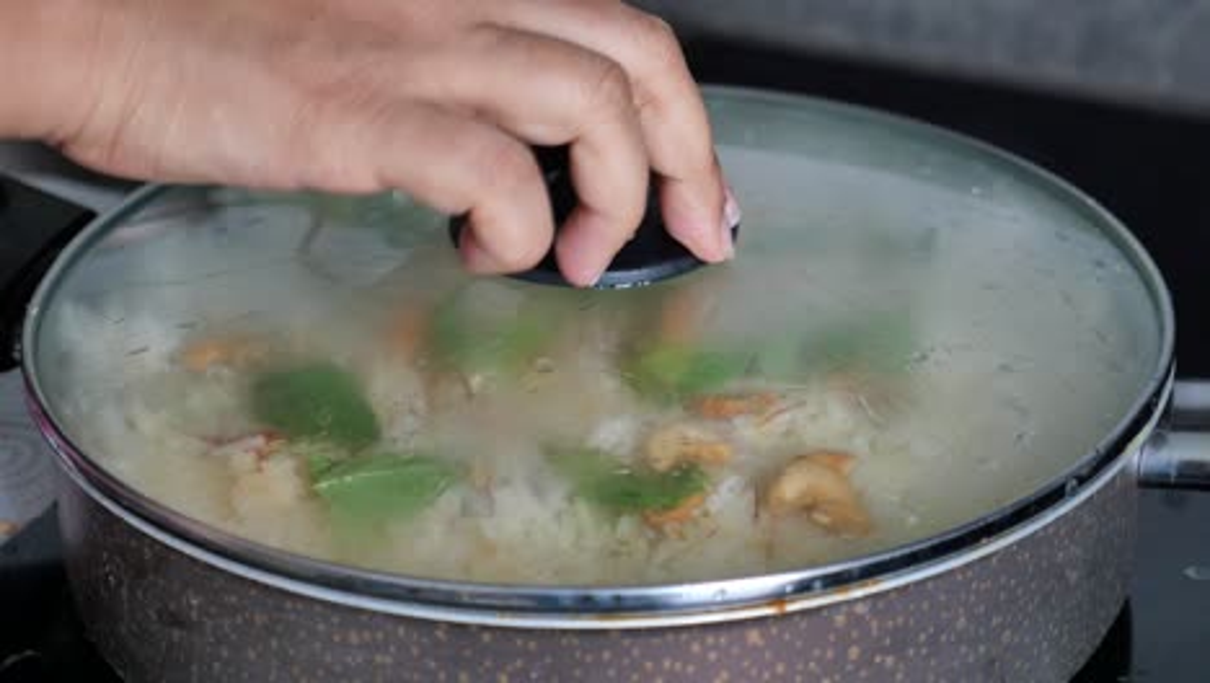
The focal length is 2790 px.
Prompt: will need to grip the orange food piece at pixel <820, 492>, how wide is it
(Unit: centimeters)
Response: 1.6

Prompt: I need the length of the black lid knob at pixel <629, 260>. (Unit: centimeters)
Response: 6.2

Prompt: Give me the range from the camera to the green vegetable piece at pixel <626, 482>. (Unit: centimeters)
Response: 65.4

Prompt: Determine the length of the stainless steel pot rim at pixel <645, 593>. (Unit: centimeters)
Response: 23.4

